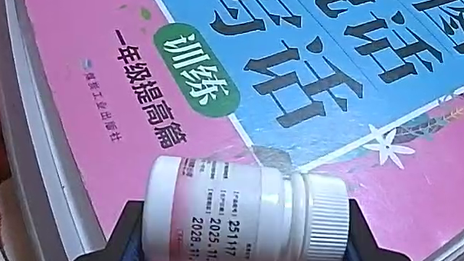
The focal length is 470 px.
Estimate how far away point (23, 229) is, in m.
0.127
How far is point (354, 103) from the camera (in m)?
0.178
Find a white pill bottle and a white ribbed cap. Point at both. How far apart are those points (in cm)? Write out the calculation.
White pill bottle: pixel (208, 214), depth ≈ 10.2 cm
White ribbed cap: pixel (327, 214), depth ≈ 10.2 cm
Offset across the image ≈ 2.6 cm
Depth offset = 10.2 - 10.2 = 0.0 cm
Distance = √(offset across the image² + depth offset²) = √(2.6² + 0.0²) = 2.6 cm
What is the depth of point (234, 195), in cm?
10.4
